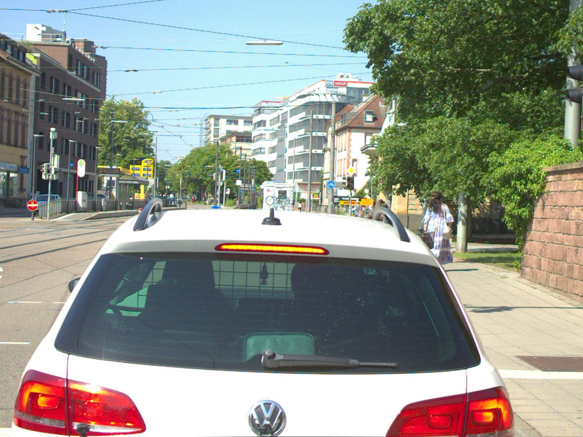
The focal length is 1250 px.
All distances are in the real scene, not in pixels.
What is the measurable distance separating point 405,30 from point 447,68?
341 centimetres

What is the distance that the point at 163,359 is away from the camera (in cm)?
383

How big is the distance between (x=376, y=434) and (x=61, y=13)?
81.6ft

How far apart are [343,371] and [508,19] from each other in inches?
805

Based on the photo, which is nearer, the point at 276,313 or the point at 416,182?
the point at 276,313

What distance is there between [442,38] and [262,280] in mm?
21726

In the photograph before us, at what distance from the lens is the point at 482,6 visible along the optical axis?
25916mm

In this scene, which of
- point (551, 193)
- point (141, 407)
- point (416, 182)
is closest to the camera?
point (141, 407)

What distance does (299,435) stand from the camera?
3.56 meters

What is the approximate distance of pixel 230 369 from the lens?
11.8 feet

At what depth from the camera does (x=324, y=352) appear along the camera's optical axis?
12.5ft

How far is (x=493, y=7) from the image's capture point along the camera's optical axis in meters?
23.8

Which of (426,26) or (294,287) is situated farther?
(426,26)

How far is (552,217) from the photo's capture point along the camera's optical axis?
70.6 feet

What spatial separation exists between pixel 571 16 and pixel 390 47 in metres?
4.02

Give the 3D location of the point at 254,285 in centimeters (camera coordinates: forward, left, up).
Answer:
(386, 11, -21)

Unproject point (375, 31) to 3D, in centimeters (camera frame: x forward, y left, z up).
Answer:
(2788, -188, 414)

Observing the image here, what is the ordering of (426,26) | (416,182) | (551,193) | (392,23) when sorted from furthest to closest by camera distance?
(416,182) > (392,23) > (426,26) > (551,193)

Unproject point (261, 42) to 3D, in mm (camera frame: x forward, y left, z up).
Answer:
(57747, 1394, 8115)

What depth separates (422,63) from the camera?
27783 millimetres

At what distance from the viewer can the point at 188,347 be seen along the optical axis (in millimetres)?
3632

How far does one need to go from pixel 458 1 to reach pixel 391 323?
22.3 meters

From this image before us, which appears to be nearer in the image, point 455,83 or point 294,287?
point 294,287
